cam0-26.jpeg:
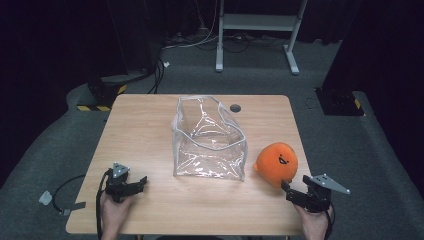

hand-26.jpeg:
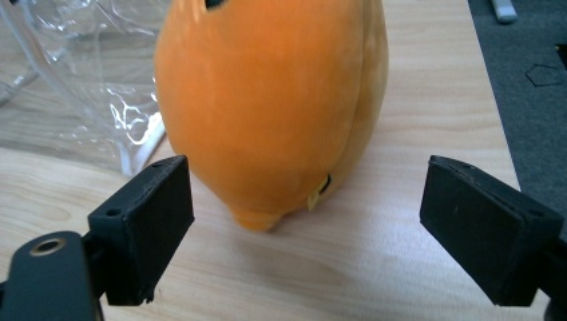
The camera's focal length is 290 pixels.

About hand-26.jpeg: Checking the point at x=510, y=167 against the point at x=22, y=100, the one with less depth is the point at x=510, y=167.
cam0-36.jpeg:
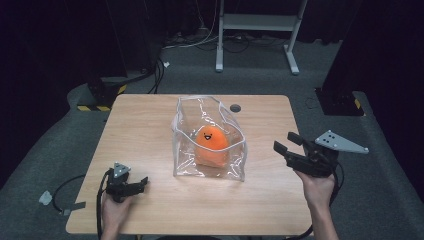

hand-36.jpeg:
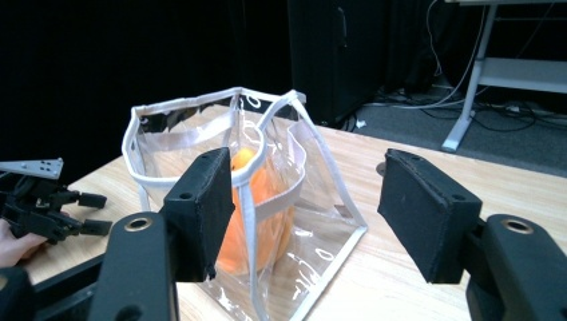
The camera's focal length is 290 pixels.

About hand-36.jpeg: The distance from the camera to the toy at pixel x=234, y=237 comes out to 30.3 cm.
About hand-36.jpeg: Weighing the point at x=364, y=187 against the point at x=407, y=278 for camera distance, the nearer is the point at x=407, y=278.
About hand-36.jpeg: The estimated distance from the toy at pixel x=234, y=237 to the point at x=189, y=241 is 23.9 cm.
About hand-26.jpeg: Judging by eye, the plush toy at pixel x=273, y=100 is 10.0 cm from the camera.
